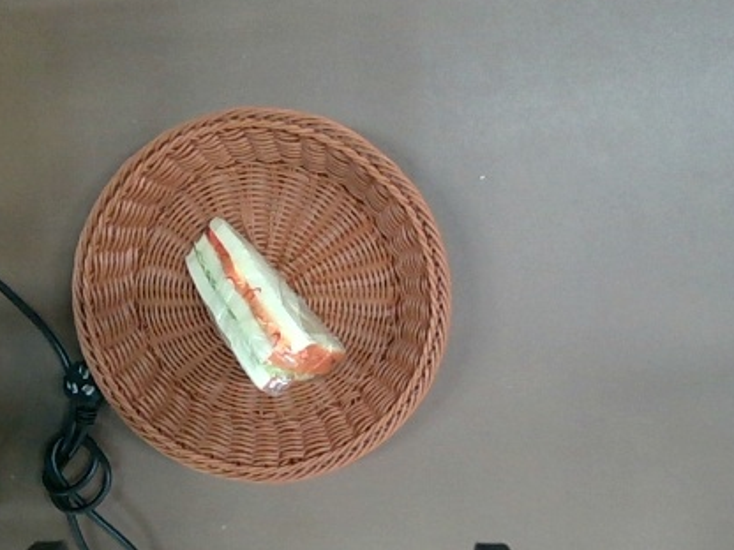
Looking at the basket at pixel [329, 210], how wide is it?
28.8 centimetres
